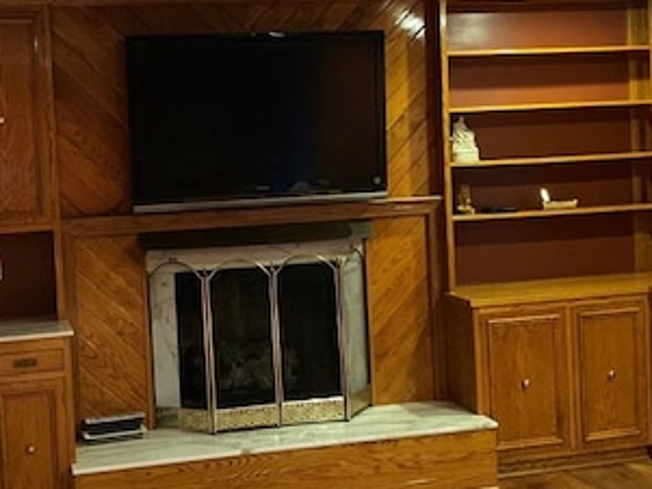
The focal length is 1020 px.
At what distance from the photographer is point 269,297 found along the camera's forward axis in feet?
16.0

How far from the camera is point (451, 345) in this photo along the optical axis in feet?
17.0

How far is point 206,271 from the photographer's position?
188 inches

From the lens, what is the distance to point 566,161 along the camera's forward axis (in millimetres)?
5288

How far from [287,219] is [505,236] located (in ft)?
4.03

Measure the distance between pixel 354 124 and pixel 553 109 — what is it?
1.08m

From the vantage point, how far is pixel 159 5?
4.71 meters

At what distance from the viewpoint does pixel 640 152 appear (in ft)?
18.1

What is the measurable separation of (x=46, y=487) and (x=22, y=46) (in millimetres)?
1927

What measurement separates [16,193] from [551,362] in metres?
2.63

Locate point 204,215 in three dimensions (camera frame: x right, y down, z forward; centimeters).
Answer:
(-57, -14, 476)

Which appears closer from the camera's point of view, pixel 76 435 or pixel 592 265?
pixel 76 435

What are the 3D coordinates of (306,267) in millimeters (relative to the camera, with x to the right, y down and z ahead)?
(-97, 108, 4933)

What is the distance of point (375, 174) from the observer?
16.3 ft

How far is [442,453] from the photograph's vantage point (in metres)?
4.77

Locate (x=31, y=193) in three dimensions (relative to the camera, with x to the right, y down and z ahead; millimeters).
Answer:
(-1309, -225, 4449)

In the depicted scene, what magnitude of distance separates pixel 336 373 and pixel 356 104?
1292mm

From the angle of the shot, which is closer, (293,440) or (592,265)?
(293,440)

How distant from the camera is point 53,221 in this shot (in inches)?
177

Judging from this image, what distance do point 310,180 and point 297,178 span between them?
67mm
